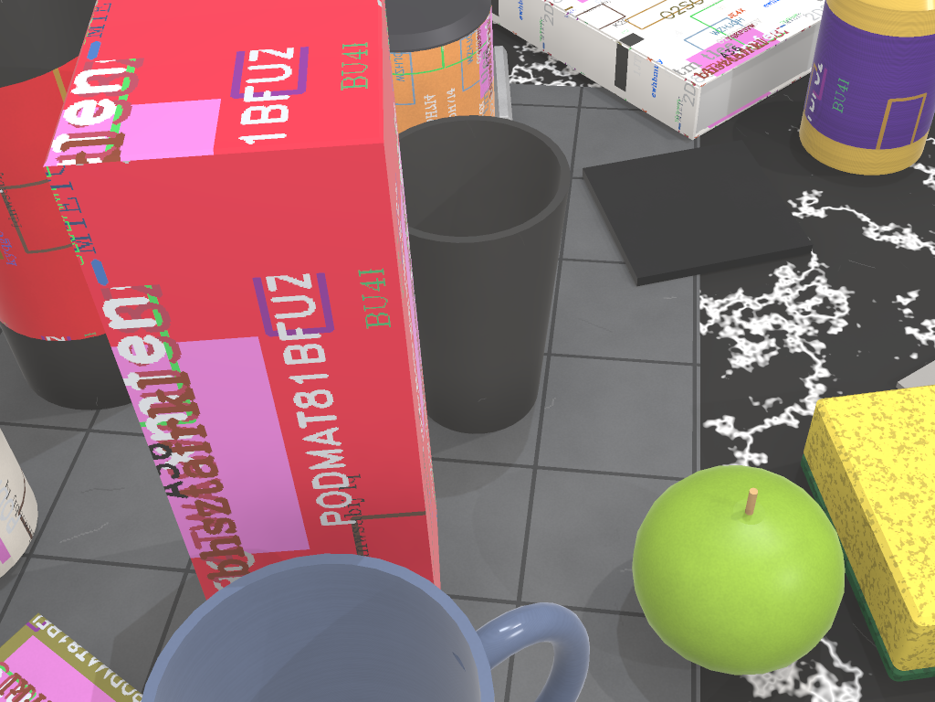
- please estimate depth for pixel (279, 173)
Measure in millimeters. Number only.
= 227
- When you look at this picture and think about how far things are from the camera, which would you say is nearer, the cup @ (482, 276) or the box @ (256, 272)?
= box
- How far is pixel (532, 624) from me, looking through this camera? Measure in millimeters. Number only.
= 290
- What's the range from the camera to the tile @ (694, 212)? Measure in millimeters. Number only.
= 531
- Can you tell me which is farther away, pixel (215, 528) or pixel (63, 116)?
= pixel (215, 528)
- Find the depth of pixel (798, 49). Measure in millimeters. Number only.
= 598
